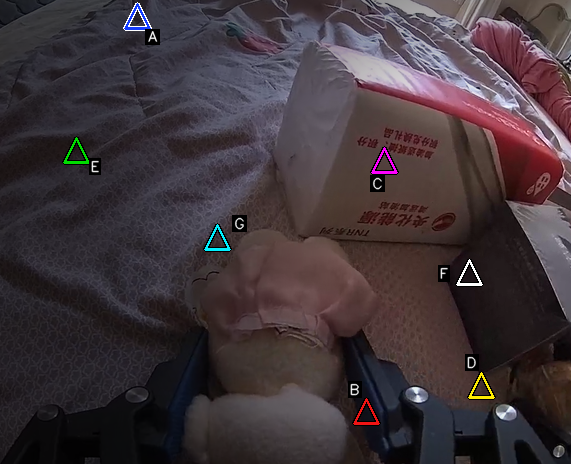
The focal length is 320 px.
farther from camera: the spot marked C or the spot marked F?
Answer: spot marked F
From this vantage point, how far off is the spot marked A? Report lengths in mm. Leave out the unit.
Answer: 282
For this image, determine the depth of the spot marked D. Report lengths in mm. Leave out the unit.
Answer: 136
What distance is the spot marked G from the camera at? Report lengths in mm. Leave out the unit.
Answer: 140
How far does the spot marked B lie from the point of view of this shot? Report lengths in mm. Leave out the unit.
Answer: 79
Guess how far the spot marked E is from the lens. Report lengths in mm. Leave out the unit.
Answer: 144
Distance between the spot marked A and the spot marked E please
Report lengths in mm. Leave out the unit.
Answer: 261
